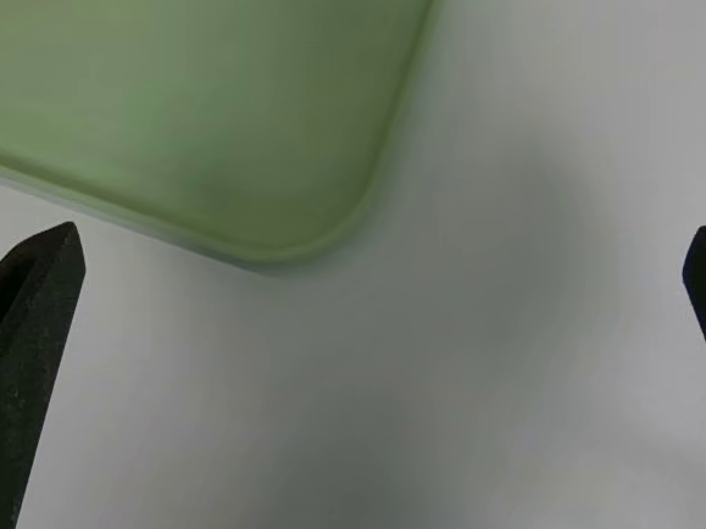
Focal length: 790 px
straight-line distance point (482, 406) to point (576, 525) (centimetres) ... 4.1
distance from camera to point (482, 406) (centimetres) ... 22.7
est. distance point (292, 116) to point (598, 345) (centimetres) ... 11.2
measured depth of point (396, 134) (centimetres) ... 23.6
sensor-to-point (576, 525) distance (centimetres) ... 22.0
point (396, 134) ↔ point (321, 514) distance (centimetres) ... 11.4
